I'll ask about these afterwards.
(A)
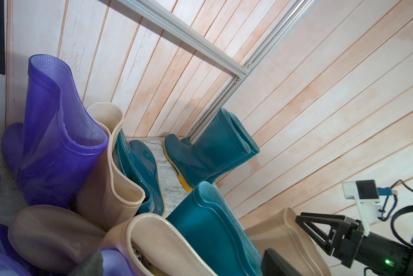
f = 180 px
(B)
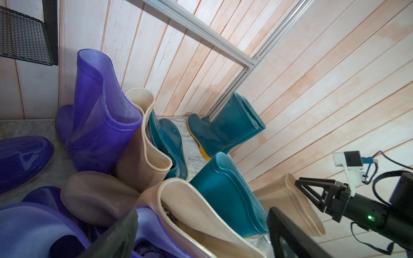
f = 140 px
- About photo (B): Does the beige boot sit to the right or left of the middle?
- left
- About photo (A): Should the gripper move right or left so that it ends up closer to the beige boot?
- left
